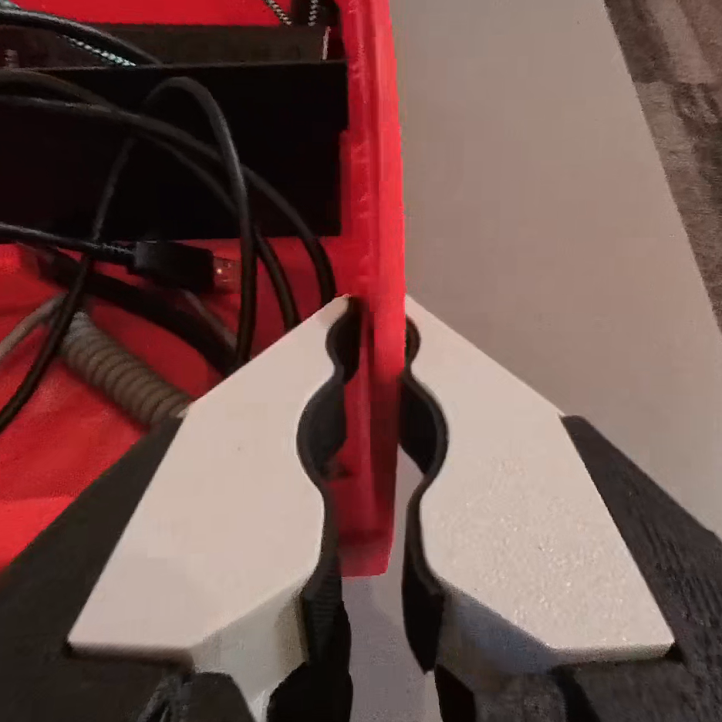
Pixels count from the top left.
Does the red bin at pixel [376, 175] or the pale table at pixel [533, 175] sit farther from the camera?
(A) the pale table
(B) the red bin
(A) the pale table
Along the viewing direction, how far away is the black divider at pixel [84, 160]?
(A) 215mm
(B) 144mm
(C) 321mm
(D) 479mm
(A) 215mm
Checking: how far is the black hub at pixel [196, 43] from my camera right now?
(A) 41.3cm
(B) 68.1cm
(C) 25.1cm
(C) 25.1cm
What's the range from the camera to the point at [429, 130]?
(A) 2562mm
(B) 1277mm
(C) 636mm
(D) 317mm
(D) 317mm
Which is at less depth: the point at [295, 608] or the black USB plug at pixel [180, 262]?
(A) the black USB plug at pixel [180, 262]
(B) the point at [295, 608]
(B) the point at [295, 608]
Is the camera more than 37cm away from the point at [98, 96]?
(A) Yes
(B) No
(B) No
